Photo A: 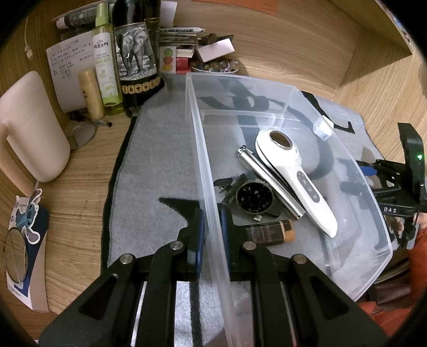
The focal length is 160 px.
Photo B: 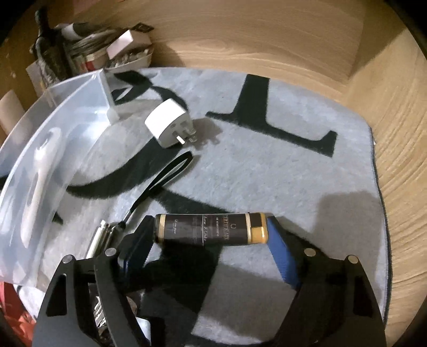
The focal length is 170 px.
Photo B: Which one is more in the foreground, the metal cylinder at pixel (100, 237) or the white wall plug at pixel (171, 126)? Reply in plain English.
The metal cylinder at pixel (100, 237) and the white wall plug at pixel (171, 126) differ in depth, and the closer of them is the metal cylinder.

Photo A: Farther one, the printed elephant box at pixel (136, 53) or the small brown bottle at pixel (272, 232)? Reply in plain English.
Between the small brown bottle at pixel (272, 232) and the printed elephant box at pixel (136, 53), the one that lies farther from the camera is the printed elephant box.

